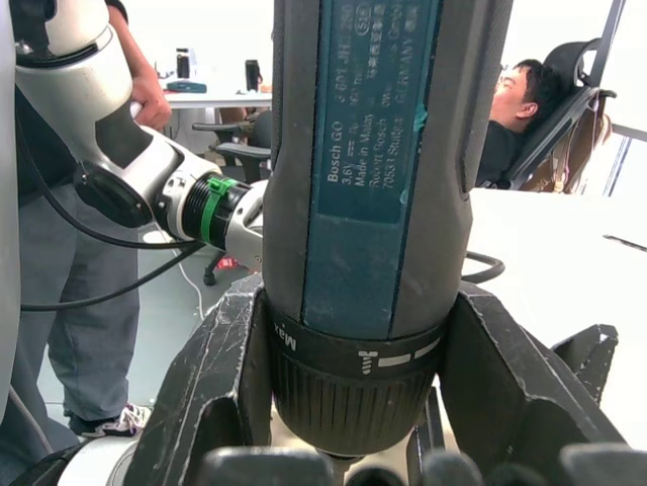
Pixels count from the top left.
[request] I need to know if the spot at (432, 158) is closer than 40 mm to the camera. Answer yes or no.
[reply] no
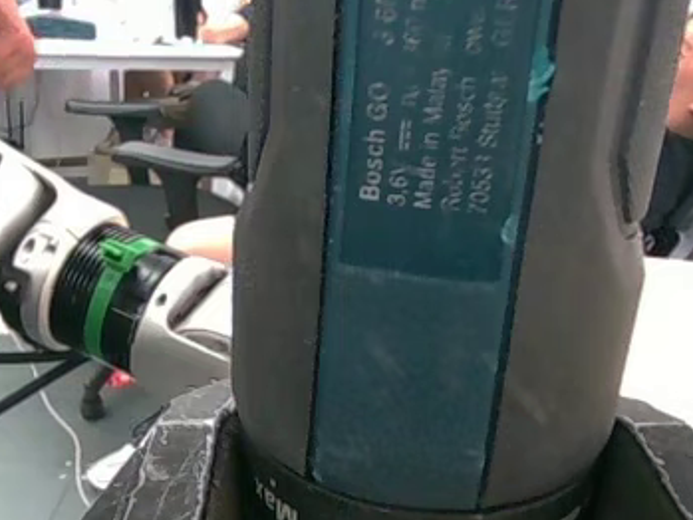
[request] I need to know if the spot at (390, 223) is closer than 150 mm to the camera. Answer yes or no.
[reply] yes
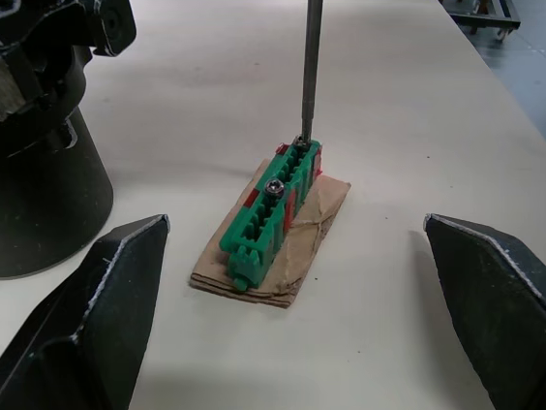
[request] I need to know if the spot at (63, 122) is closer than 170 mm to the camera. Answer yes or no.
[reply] yes
